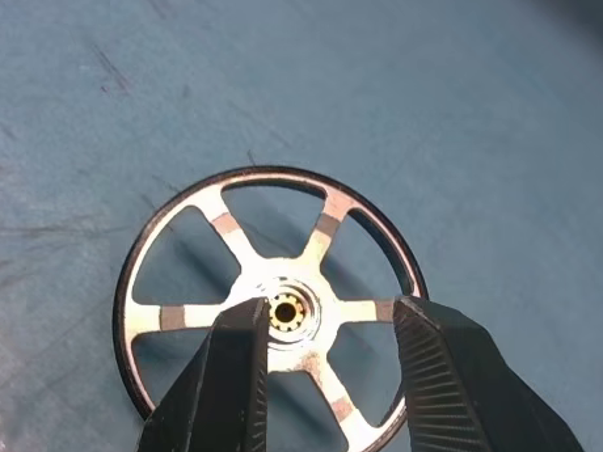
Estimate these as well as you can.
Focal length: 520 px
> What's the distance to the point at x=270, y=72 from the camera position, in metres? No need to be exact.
Close to 0.22 metres.
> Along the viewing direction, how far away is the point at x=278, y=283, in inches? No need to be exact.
5 inches, roughly.
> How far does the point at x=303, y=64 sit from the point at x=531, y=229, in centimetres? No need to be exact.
I'd say 12 centimetres.
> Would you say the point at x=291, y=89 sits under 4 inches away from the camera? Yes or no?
No.
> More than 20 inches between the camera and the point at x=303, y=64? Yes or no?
No.
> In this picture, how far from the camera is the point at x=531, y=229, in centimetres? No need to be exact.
The depth is 23 centimetres.
